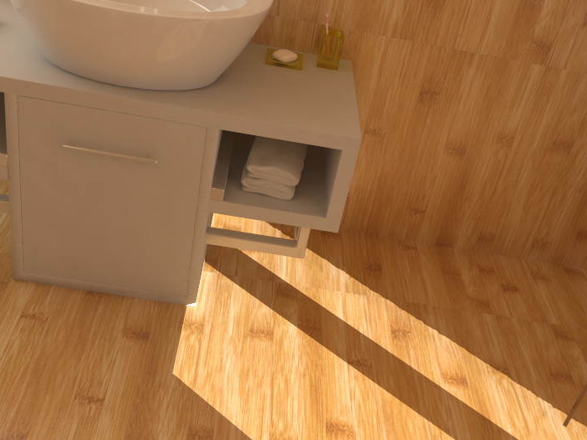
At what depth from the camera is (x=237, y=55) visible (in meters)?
1.78

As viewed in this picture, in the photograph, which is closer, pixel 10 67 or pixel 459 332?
pixel 10 67

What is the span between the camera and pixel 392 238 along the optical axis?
8.08ft

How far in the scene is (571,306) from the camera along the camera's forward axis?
7.60 ft

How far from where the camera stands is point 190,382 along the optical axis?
1.77 meters

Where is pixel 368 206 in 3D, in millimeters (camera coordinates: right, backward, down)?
(241, -2404, -41)

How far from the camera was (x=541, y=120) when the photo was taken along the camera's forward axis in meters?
2.23

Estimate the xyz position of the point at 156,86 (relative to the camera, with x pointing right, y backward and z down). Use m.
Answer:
(-0.31, -1.73, -0.31)

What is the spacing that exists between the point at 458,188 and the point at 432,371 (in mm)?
667

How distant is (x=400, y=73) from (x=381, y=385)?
2.93 ft

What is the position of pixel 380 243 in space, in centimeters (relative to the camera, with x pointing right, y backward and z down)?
(29, -243, 8)

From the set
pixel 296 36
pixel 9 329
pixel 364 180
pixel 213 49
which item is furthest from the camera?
pixel 364 180

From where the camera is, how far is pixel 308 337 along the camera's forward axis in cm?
198

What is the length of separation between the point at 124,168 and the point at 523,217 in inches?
51.9

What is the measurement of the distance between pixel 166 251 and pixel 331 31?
0.75m

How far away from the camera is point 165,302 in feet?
6.53

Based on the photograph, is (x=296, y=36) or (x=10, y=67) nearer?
(x=10, y=67)

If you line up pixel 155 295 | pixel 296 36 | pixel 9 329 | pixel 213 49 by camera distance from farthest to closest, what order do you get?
pixel 296 36, pixel 155 295, pixel 9 329, pixel 213 49

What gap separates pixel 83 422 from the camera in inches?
63.4

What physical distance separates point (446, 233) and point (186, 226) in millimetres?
973

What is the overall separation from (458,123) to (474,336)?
63 cm

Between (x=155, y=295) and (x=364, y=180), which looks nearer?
(x=155, y=295)

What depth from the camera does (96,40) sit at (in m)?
1.61
